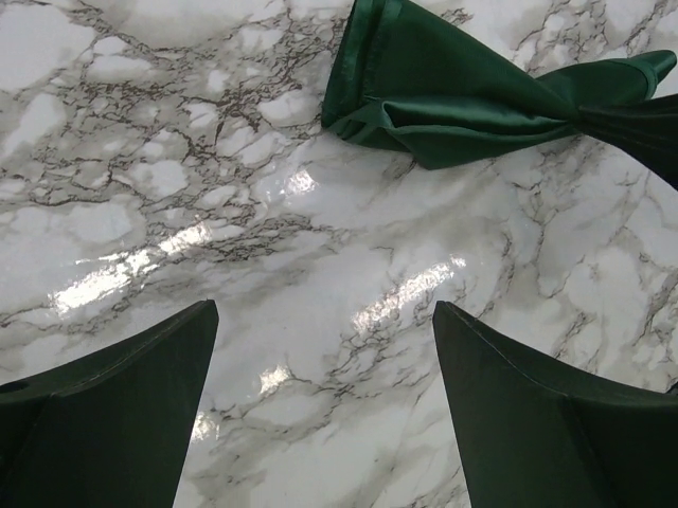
**i need the depth for the point at (6,169)
A) 224 mm
B) 322 mm**
A

**Work out how far the point at (471,383) is from the camera's viewpoint.
A) 27 mm
B) 54 mm
C) 109 mm**
C

**Give the depth of the point at (358,101) relative to the camera.
A) 264 mm
B) 486 mm
C) 143 mm**
A

**Depth reading at the point at (159,30)?
A) 158 mm
B) 101 mm
C) 64 mm
D) 248 mm**
D

**camera to the point at (510,454) distance pls
A) 122 mm
B) 252 mm
C) 84 mm
D) 175 mm**
C

